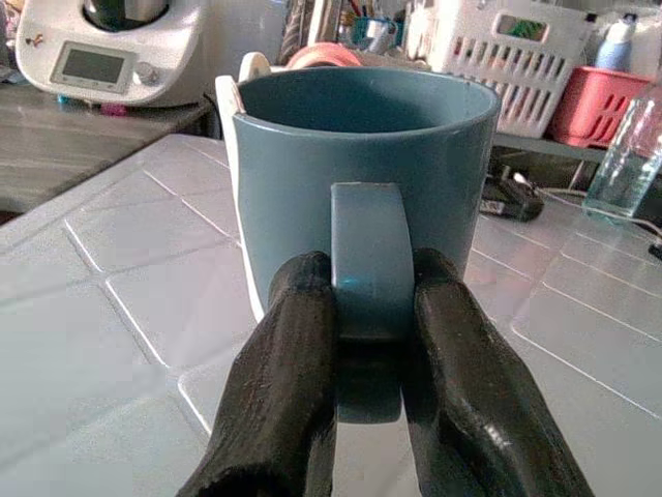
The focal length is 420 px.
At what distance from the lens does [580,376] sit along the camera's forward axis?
10.10 inches

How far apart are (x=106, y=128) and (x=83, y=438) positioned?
0.55 m

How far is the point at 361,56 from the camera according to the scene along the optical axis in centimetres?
60.3

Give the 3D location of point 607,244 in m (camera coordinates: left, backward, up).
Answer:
(-0.336, -0.501, -0.003)

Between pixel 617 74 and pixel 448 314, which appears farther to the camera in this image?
pixel 617 74

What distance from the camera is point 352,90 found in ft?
0.55

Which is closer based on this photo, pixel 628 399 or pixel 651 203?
pixel 628 399

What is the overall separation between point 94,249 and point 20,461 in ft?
0.56

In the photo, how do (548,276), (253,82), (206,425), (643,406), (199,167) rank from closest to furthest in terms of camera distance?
(253,82) < (206,425) < (643,406) < (548,276) < (199,167)

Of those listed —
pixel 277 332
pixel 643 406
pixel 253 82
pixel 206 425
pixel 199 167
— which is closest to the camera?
pixel 277 332

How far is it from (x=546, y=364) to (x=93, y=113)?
28.17 inches

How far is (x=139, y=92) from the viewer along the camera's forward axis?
2.214ft

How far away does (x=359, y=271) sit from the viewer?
0.246 feet

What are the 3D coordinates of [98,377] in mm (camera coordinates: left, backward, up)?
(104, -189, -61)

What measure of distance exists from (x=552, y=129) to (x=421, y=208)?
27.56 inches

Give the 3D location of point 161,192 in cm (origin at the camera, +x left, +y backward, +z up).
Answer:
(16.7, -41.9, 5.1)

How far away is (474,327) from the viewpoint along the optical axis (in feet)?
0.22

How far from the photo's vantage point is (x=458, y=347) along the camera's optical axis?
0.06 metres

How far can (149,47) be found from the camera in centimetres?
70.1

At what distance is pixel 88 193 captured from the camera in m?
0.39

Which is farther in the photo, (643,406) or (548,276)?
(548,276)

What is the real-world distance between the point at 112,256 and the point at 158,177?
0.624ft

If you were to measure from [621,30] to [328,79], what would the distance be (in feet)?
2.10
